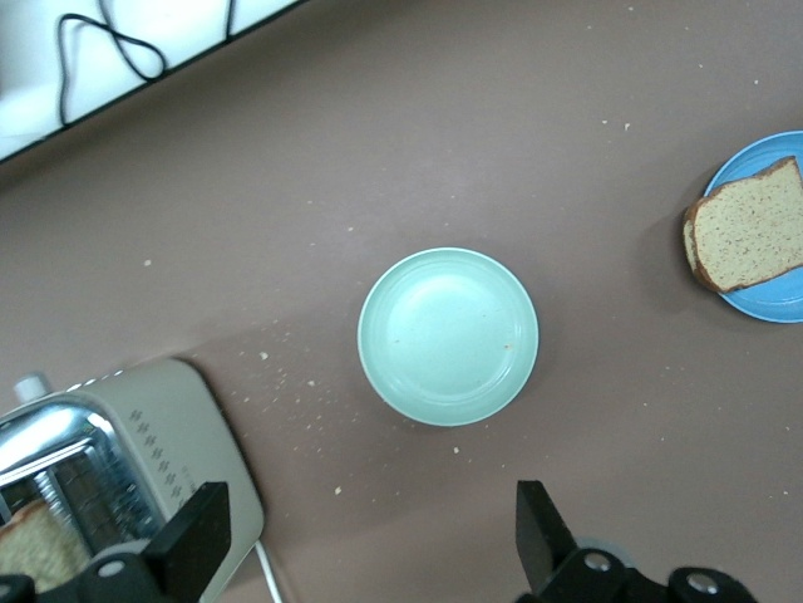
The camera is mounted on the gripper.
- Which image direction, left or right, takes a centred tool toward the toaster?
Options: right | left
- left
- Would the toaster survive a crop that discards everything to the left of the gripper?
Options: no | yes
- no
